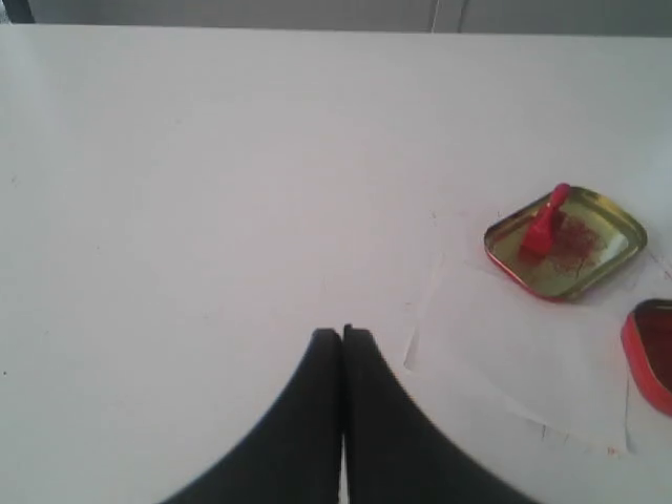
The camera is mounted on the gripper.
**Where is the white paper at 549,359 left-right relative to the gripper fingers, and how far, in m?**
About 0.144 m to the right.

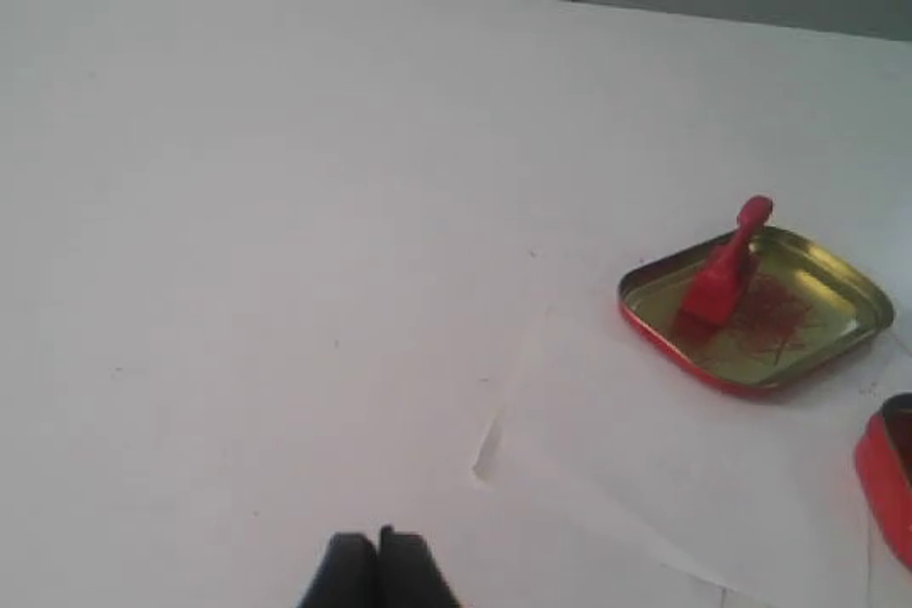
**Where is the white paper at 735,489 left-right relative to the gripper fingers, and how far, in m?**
About 0.137 m to the right.

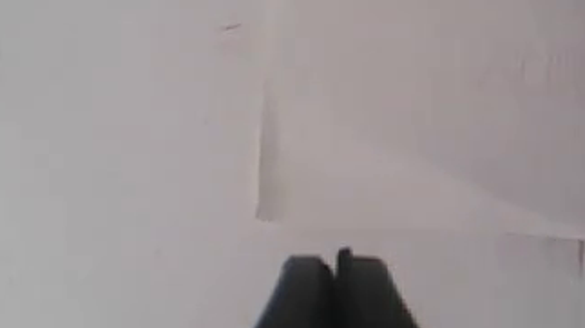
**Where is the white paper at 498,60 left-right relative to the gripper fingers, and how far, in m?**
About 0.049 m to the right.

